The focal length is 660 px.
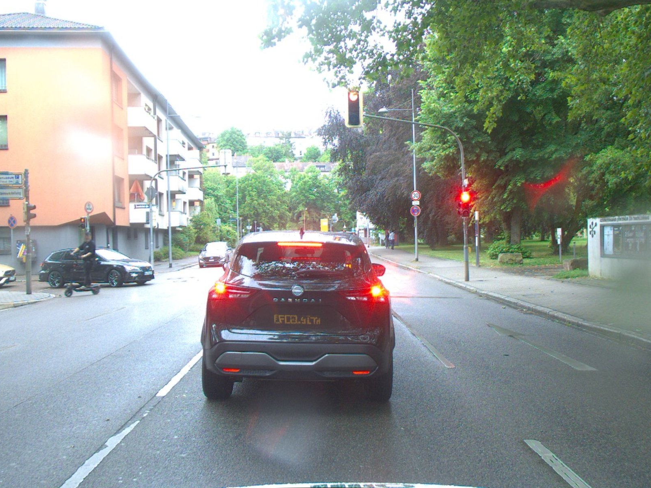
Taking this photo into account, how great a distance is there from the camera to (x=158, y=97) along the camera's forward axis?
158 ft

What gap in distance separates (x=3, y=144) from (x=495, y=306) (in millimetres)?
28207

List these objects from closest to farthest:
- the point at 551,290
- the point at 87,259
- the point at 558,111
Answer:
the point at 551,290 < the point at 87,259 < the point at 558,111

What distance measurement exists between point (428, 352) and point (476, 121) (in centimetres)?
2565

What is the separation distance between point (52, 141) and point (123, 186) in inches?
217

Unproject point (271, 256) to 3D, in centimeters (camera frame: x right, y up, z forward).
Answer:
(-47, -10, 572)

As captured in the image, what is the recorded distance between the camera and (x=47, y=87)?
3376cm

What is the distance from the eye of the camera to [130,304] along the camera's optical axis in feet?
55.4

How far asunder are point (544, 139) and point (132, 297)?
2267 cm

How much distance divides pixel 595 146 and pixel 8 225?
98.2 feet

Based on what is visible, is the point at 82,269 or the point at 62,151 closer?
the point at 82,269

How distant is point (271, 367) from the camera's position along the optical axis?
18.7 feet

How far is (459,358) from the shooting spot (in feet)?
28.7

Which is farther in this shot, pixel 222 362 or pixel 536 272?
pixel 536 272

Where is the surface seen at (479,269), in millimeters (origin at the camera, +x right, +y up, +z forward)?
(6926, -1102, 29419)

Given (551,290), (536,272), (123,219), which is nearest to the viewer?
(551,290)

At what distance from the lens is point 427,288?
68.1 feet

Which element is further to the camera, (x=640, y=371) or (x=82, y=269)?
(x=82, y=269)

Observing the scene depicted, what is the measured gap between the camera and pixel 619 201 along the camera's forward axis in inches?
1287

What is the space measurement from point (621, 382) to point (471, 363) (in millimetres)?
1794

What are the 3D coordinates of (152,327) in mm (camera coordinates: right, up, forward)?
(-3103, -1439, 11823)

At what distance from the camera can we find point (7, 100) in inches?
1322

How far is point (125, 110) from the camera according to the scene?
38.9 metres
